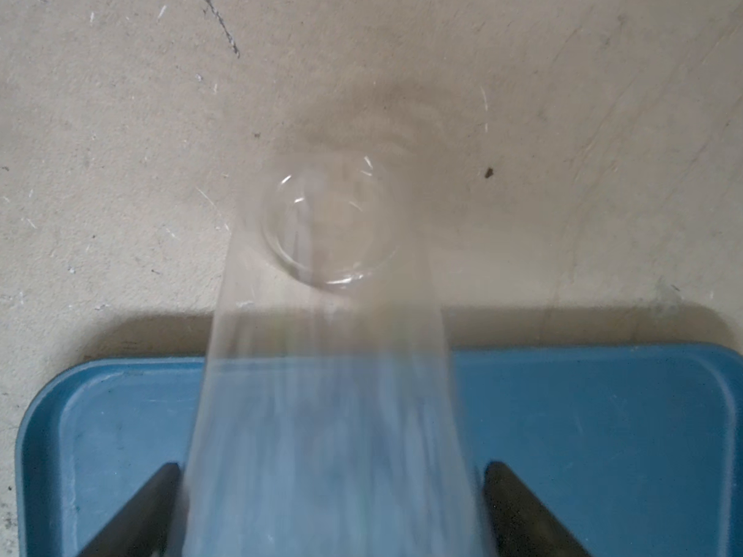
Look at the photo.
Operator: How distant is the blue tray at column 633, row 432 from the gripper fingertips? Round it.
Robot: 6 in
